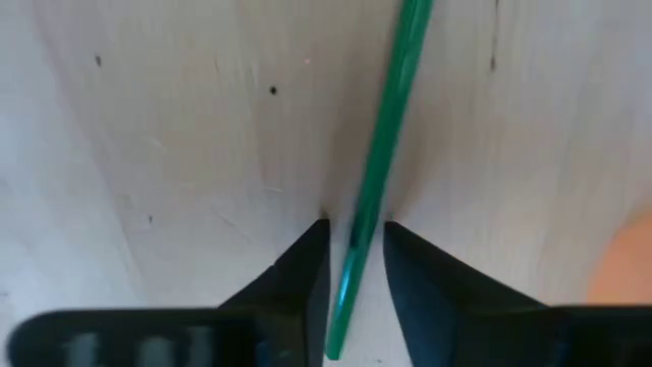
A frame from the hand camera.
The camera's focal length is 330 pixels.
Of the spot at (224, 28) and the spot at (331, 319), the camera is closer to the spot at (224, 28).
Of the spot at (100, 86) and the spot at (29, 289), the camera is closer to the spot at (100, 86).
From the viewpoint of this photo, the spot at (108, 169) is ninety-one millimetres away.
